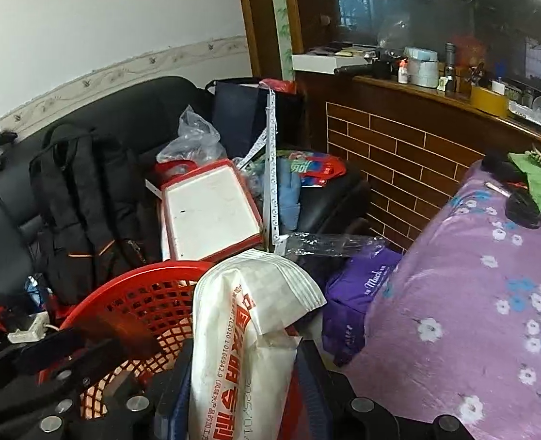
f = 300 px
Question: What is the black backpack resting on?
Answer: The black sofa

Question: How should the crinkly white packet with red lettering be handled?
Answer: Hold it gently but firmly so the thin wrapper doesn't slip or tear.

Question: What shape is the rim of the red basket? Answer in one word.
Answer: Round

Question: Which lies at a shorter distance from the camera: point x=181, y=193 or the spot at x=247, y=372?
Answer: The spot at x=247, y=372.

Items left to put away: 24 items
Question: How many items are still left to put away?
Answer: There are 24 items left to put away.

